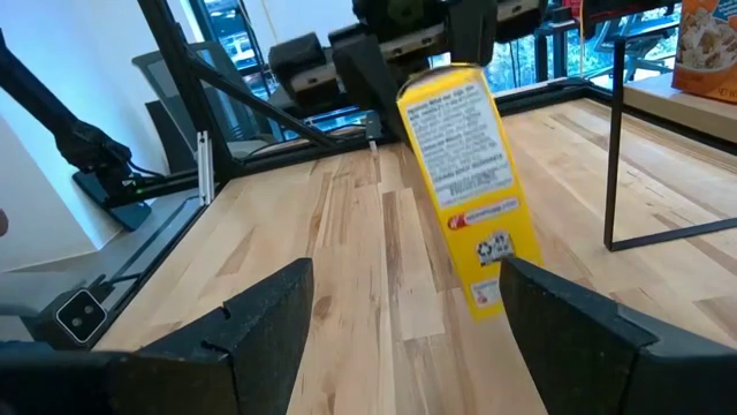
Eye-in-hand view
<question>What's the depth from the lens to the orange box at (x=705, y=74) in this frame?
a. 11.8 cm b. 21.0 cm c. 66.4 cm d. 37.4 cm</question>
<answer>b. 21.0 cm</answer>
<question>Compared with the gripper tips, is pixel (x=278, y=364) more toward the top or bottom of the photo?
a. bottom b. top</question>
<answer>a. bottom</answer>
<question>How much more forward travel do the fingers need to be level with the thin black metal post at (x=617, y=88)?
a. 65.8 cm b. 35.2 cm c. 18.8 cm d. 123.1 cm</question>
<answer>c. 18.8 cm</answer>
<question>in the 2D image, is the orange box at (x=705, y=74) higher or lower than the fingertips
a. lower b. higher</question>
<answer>b. higher</answer>
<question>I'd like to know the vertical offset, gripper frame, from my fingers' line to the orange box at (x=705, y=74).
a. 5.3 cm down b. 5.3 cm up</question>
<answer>b. 5.3 cm up</answer>
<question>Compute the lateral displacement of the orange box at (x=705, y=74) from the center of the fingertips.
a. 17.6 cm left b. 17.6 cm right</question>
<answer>b. 17.6 cm right</answer>
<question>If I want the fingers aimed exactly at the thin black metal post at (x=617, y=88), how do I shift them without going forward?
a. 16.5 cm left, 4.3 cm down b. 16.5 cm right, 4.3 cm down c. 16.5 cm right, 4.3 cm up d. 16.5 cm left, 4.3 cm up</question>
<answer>c. 16.5 cm right, 4.3 cm up</answer>
